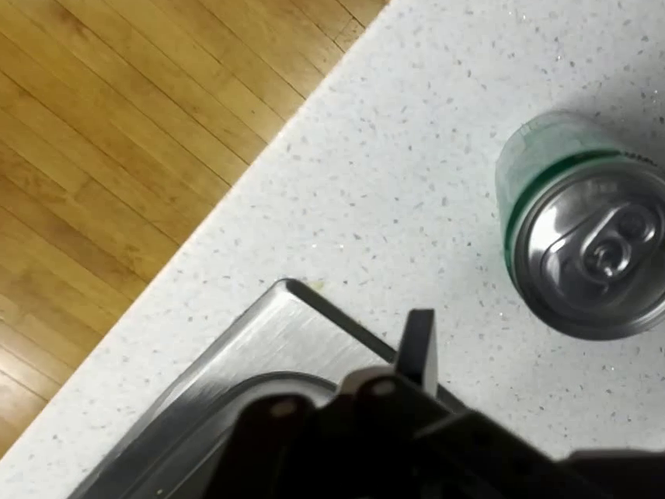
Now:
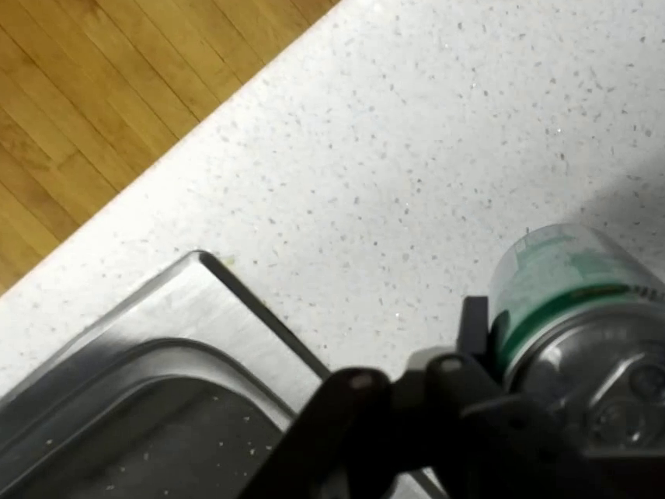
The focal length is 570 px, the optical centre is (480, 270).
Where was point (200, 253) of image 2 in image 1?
[287, 281]
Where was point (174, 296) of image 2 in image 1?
[266, 329]
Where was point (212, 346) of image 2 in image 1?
[313, 375]
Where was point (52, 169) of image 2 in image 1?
[69, 200]
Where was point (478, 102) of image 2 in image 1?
[565, 75]
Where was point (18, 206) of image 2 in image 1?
[42, 242]
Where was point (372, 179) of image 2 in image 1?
[458, 176]
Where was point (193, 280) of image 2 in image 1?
[283, 309]
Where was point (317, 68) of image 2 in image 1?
[386, 65]
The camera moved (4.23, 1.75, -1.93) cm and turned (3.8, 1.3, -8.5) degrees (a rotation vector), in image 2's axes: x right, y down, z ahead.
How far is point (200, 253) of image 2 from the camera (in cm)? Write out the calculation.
Match in image 1: (287, 281)
Lens distortion: small
Without the rotation = (287, 281) rotated by (-3.8, -1.3, 8.5) degrees = (270, 289)
Shift in x = 270 - 200 = 70 px
Pixels from centre = 270 - 480 = -210 px
Depth = (focal length × move right - pixels from centre × move ahead) / shift = (570 × 4.23 - (-210) × (-1.93)) / 70 = (2411.1 - 405.3) / 70 = 2005.8 / 70 = 28.7 cm
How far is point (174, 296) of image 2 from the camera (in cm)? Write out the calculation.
Match in image 1: (266, 329)
Lens distortion: small
Without the rotation = (266, 329) rotated by (-3.8, -1.3, 8.5) degrees = (240, 334)
Shift in x = 240 - 174 = 66 px
Pixels from centre = 240 - 480 = -240 px
Depth = (focal length × move right - pixels from centre × move ahead) / shift = (570 × 4.23 - (-240) × (-1.93)) / 66 = (2411.1 - 463.2) / 66 = 1947.9 / 66 = 29.5 cm
